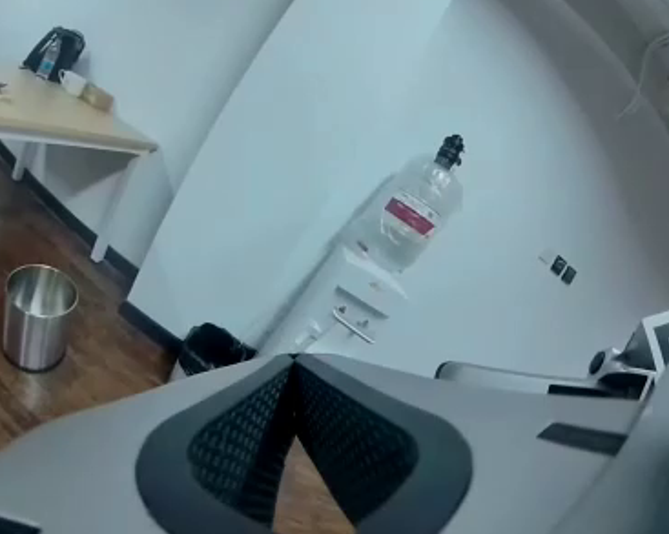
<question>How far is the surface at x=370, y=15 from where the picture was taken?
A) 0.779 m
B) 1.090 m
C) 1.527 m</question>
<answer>A</answer>
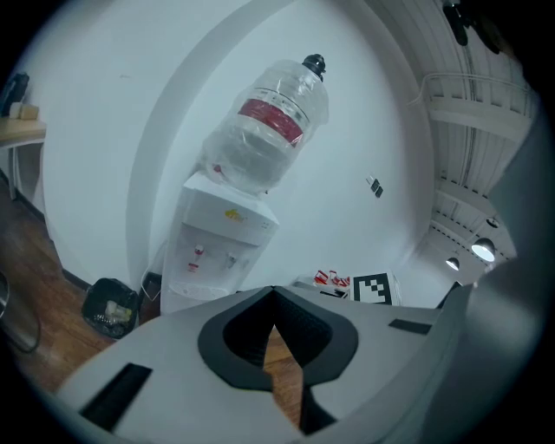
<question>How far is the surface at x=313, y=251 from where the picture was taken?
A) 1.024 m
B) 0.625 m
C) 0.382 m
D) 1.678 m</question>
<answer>A</answer>
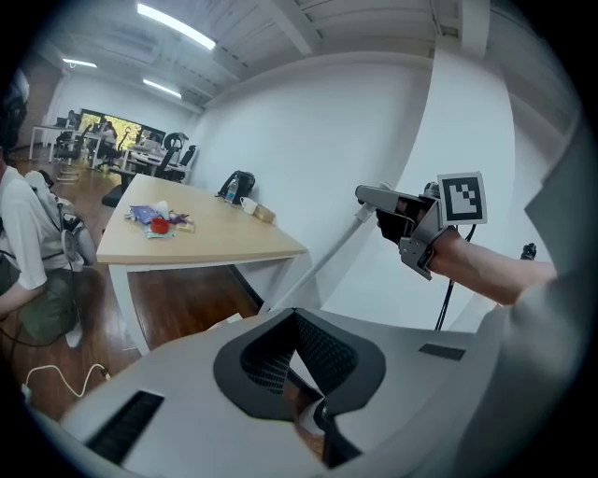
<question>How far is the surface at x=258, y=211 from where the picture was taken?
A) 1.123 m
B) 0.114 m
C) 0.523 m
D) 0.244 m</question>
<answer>A</answer>
